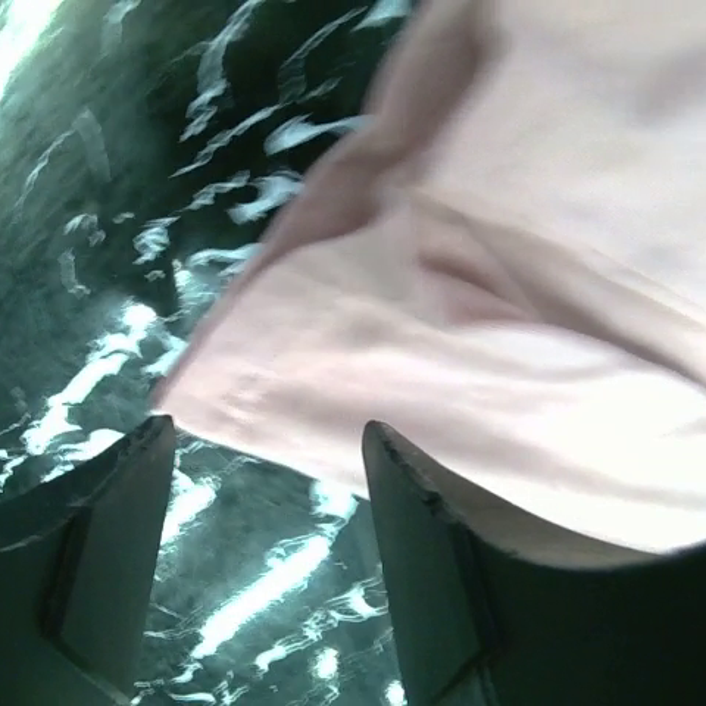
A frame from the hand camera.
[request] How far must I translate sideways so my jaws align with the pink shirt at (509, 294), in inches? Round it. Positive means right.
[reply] +3
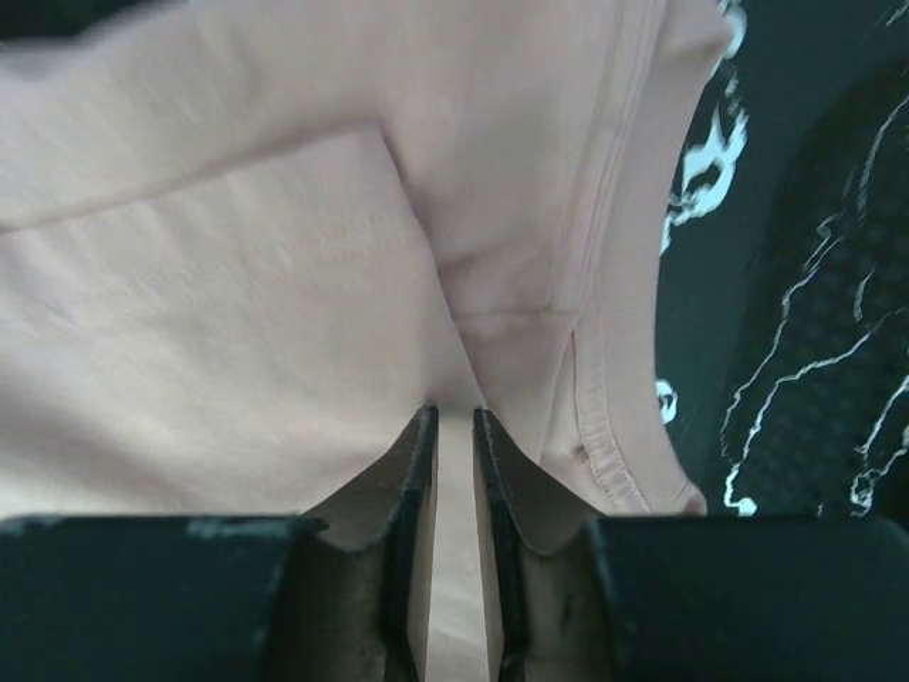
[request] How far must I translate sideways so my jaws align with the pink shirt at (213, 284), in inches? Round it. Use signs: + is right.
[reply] -2
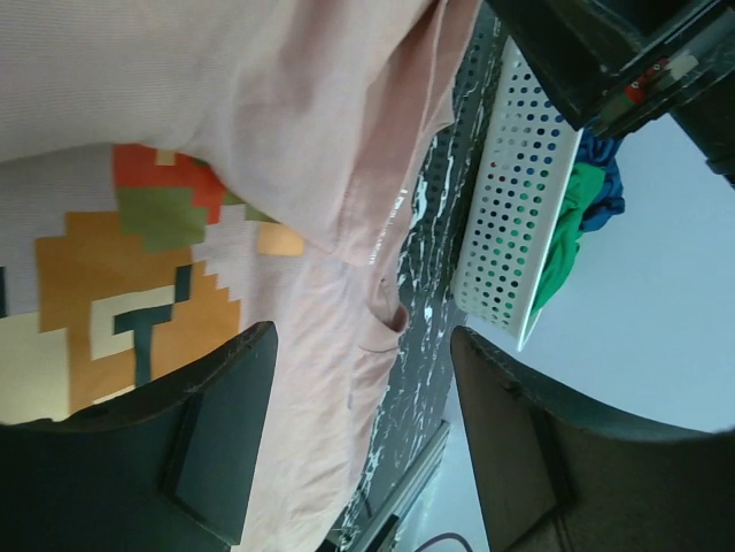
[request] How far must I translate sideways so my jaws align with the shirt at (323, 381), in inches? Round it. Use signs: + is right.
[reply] -1
